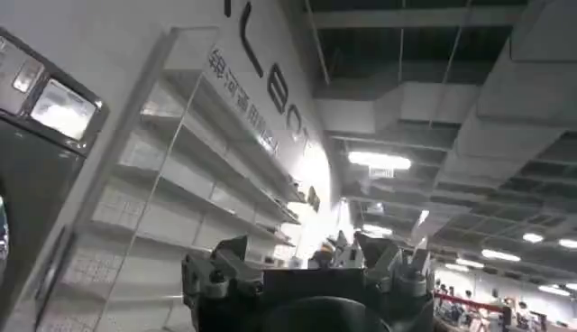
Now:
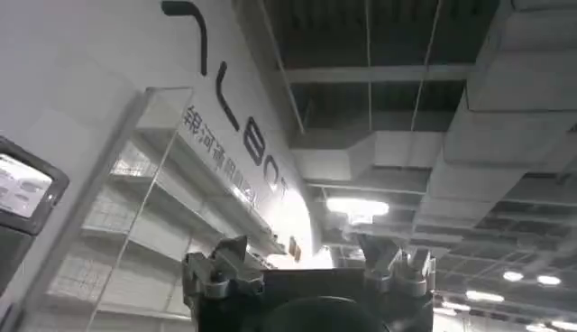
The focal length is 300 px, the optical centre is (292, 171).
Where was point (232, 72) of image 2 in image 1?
[257, 14]
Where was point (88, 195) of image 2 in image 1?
[121, 134]
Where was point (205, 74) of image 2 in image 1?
[228, 15]
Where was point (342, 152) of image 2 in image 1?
[367, 103]
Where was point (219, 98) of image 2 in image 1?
[243, 42]
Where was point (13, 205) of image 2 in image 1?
[65, 128]
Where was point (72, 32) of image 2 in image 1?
out of view
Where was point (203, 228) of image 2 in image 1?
[227, 172]
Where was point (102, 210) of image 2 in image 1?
[134, 148]
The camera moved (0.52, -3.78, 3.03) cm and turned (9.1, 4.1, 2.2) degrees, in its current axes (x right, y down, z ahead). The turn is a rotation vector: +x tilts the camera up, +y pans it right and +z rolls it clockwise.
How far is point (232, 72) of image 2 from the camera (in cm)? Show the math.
In image 1: (257, 14)
Lens distortion: small
With the camera's turn undone = (257, 14) rotated by (-9.1, -4.1, -2.2) degrees = (233, 71)
Shift in x = 233 - 232 = 1 px, too small to triangulate
Estimated depth ~ 321.5 cm
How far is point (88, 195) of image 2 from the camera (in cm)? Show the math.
In image 1: (121, 134)
Lens distortion: small
With the camera's turn undone = (121, 134) rotated by (-9.1, -4.1, -2.2) degrees = (92, 189)
Shift in y = 189 - 195 = -6 px, too small to triangulate
Estimated depth ~ 164.5 cm
